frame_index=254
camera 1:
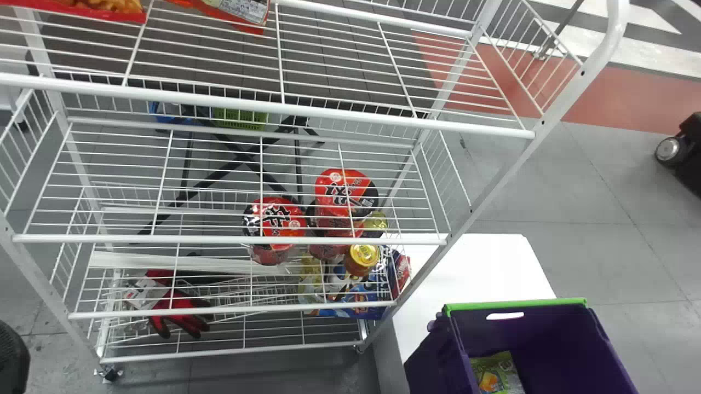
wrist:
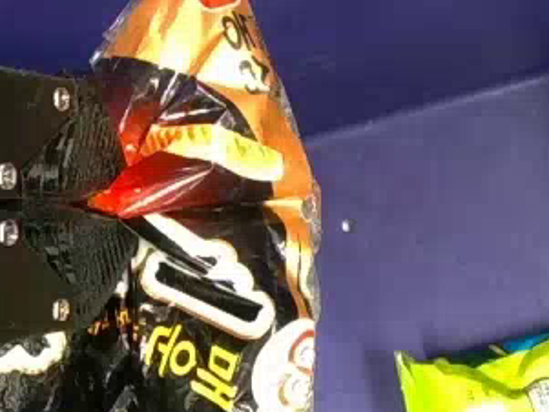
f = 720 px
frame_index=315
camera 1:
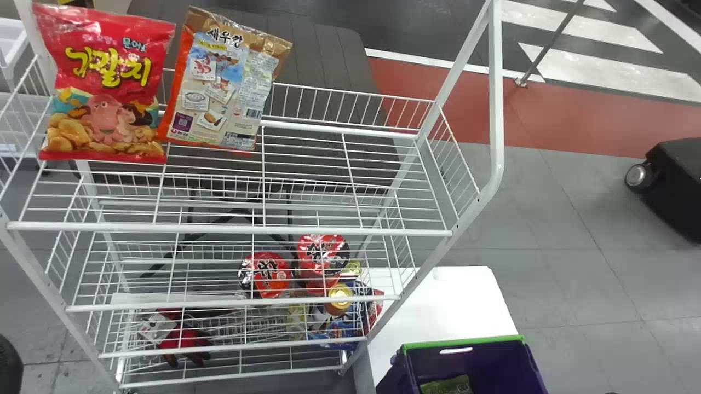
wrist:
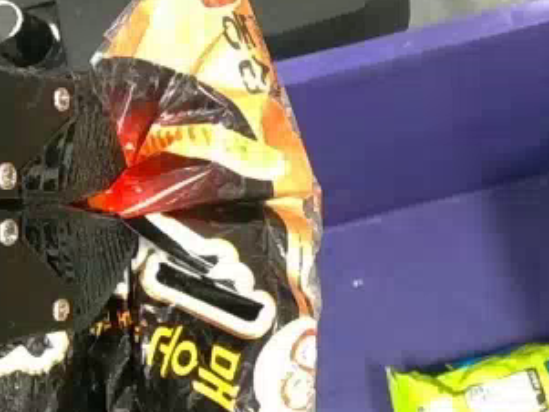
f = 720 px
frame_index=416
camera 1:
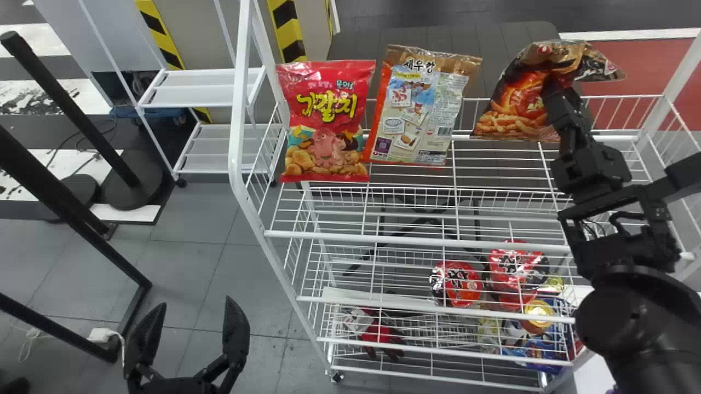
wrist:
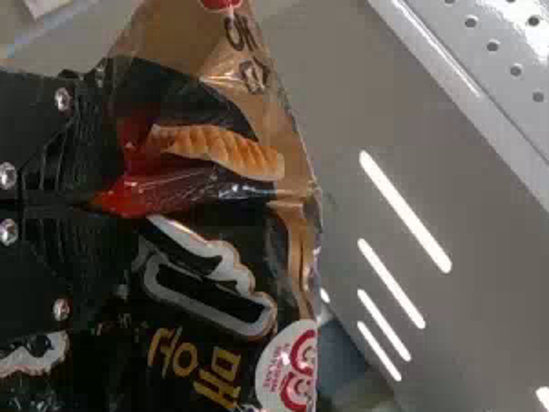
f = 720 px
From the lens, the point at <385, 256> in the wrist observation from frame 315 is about 43 centimeters away.
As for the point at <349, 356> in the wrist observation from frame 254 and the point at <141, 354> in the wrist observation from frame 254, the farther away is the point at <349, 356> in the wrist observation from frame 254.
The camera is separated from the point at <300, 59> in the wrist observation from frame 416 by 171 centimeters.
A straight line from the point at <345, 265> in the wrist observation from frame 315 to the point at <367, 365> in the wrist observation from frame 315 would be 6 centimeters long.
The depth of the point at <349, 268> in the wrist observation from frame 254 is 27 centimeters.
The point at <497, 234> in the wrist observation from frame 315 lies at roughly 42 centimeters from the camera.
